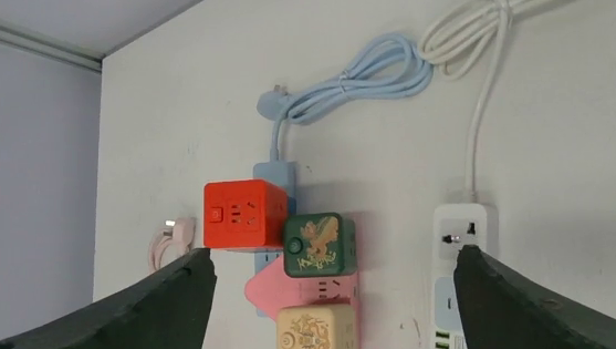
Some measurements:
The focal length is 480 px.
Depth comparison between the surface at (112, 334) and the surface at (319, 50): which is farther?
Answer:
the surface at (319, 50)
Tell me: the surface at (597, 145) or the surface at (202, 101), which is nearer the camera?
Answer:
the surface at (597, 145)
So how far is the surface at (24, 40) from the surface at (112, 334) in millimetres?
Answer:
approx. 923 mm
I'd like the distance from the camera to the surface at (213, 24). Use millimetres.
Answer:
approx. 710 mm
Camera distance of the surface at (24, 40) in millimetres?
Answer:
approx. 850 mm
